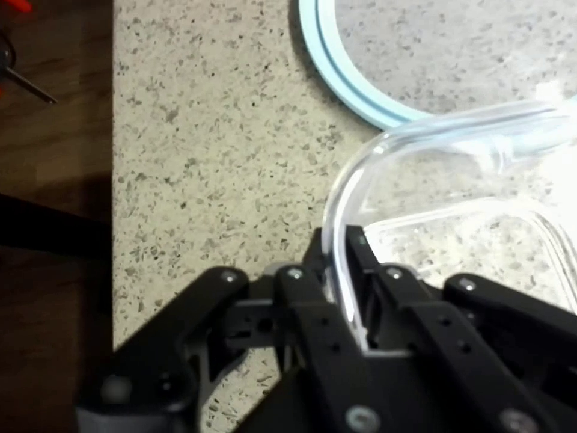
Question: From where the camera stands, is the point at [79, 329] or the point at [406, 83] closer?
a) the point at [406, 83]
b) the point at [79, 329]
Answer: a

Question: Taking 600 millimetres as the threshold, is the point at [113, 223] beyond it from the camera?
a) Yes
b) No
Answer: b

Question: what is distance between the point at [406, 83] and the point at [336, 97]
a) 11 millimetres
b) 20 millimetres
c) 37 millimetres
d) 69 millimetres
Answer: c

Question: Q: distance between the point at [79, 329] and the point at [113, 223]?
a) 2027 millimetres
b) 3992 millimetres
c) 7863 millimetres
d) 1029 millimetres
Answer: d

